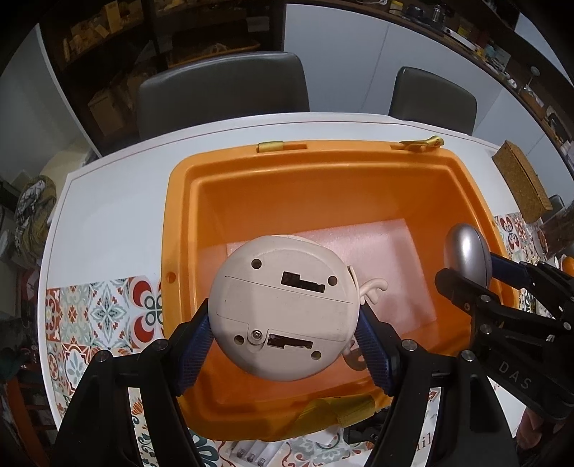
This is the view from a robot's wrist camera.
Let me know the depth of the beige round gadget at [283, 309].
Answer: 3.5 in
Estimate how far from the lens the spot at [391, 200] is.
Answer: 9.3 in
